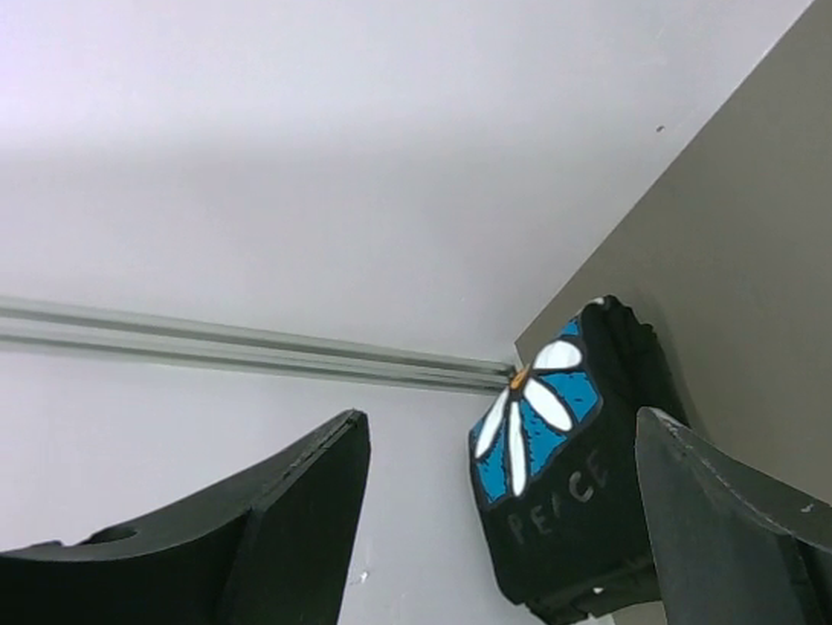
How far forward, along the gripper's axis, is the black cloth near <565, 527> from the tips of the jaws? approximately 0.13 meters
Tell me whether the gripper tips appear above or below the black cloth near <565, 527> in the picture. above
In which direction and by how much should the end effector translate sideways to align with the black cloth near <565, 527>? 0.06 meters right
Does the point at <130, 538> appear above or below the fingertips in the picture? below
